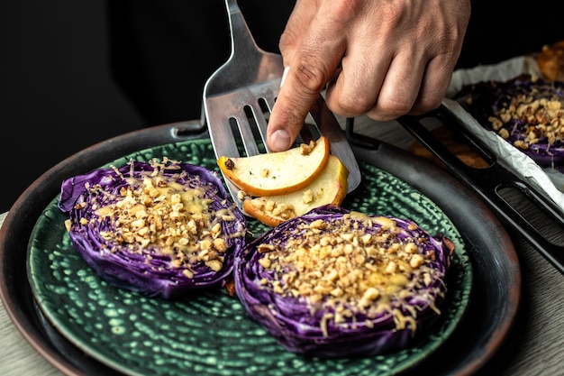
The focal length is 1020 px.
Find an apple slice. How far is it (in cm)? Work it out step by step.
Pixel: (277, 169)
Edge pixels: (225, 176), (328, 158)
Size in the image = sqrt((328 - 225)^2 + (176 - 158)^2) = 105 px
Actual size: about 6.7 cm
Distance = focal length * actual size / size in the image = 1020 * 6.7 / 105 = 65.1 cm
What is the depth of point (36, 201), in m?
0.643
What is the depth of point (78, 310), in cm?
57.4
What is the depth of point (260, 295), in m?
0.574
